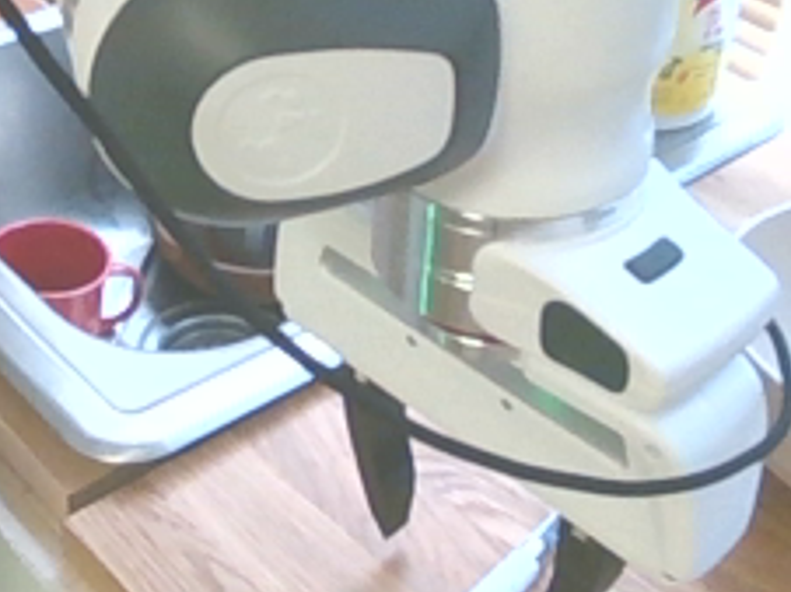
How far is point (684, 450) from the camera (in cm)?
40.5
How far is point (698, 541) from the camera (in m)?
0.42
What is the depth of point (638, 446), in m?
0.42
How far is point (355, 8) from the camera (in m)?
0.34
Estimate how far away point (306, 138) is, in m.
0.36
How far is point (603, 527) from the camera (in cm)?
45.5
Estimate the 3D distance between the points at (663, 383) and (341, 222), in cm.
14.5
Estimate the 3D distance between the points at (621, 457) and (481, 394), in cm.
5.7
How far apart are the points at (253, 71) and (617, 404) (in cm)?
16.0
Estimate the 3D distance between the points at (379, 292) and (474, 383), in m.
0.05
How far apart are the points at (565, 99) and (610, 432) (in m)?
0.12
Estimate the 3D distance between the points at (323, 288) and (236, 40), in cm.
20.7
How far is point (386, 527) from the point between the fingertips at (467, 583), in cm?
4.1
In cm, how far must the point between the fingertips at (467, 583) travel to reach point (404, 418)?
7.6
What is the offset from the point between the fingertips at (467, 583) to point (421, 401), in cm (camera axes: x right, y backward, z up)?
-2.9, 6.1, 8.2
